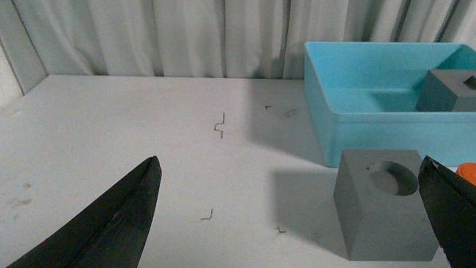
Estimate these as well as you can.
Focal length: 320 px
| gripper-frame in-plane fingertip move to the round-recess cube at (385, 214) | 11.5 centimeters right; 17.9 centimeters down |
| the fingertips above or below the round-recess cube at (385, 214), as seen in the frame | above |
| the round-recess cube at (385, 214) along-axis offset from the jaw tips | 12.4 centimeters |
